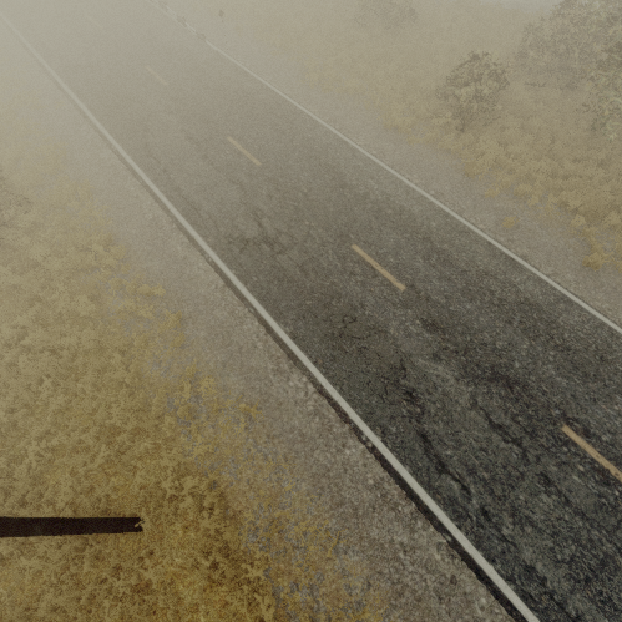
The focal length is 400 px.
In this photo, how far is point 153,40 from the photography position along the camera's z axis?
20274 mm

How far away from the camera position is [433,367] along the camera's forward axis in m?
10.5

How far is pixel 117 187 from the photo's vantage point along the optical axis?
14.8 metres

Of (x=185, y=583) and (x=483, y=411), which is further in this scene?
(x=483, y=411)

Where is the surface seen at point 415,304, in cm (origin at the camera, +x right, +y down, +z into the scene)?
(300, -18, 1151)

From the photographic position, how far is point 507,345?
10785mm

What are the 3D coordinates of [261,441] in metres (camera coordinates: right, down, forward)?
(-1.23, 3.21, 9.82)

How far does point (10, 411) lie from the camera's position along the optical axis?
34.1 ft

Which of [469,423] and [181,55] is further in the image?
[181,55]

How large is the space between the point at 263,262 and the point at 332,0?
1918 cm

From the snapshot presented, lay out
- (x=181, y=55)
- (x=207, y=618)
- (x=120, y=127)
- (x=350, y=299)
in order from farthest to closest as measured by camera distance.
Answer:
(x=181, y=55) > (x=120, y=127) > (x=350, y=299) > (x=207, y=618)

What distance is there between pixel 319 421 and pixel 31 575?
7036 mm

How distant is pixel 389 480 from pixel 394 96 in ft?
50.8

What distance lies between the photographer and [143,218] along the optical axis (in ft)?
45.6

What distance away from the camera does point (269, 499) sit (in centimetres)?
907

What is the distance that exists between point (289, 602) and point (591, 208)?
14494mm

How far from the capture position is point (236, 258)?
12.6 m

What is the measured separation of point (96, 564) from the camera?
8.69 m

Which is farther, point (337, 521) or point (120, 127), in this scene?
point (120, 127)

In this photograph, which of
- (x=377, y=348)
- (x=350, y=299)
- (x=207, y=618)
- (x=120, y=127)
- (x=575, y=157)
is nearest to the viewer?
(x=207, y=618)

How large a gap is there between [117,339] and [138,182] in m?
6.85

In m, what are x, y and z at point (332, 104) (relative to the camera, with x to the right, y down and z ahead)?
(0.92, -9.11, 17.41)

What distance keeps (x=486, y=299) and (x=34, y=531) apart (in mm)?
11395
